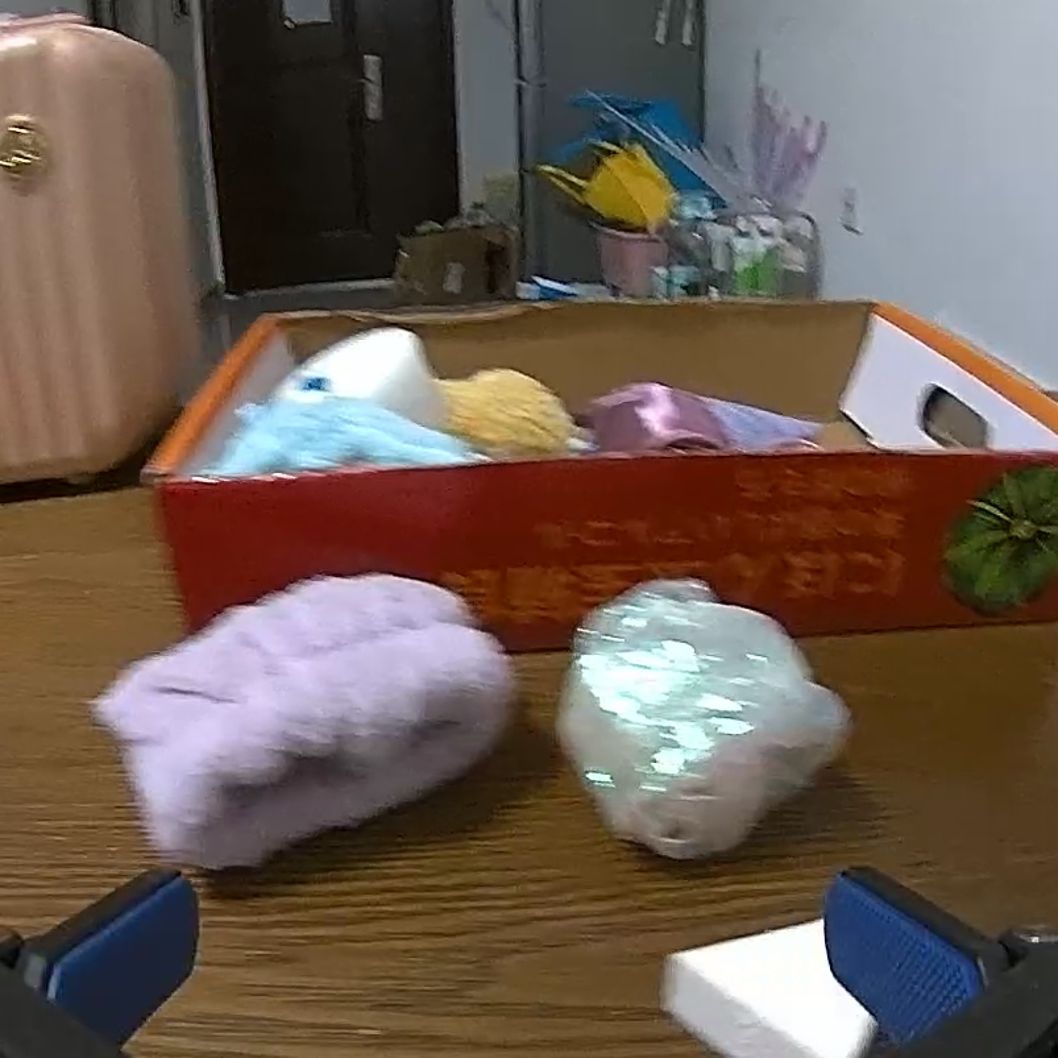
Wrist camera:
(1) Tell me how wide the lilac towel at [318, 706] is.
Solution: 6.2 cm.
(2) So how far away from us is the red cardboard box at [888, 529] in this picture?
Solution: 30.8 cm.
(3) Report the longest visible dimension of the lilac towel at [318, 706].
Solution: 9.6 cm.
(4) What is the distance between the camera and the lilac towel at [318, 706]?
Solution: 22.3 cm.
